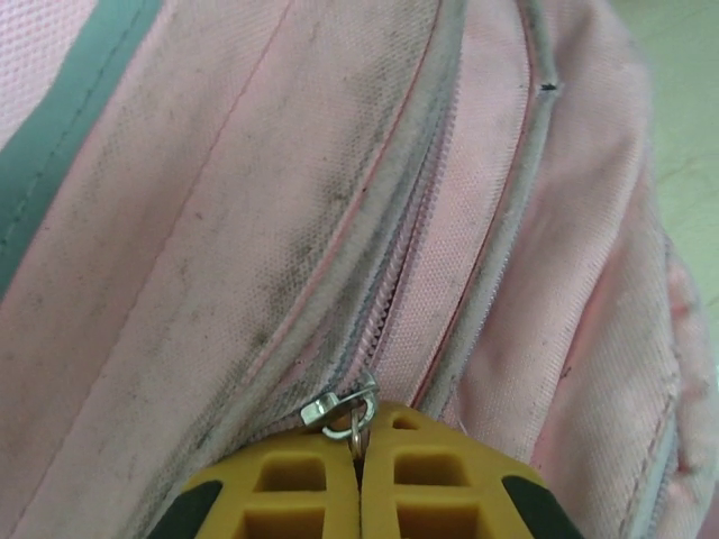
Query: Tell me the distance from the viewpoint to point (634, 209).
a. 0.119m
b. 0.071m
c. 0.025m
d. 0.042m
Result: a.
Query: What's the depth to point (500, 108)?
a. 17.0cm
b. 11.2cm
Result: b.
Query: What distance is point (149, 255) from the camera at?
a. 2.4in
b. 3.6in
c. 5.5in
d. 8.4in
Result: b.
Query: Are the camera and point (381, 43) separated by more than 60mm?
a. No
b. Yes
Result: b.
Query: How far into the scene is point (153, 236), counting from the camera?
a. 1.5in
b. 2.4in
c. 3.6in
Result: c.
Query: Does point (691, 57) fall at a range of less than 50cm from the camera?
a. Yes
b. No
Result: a.
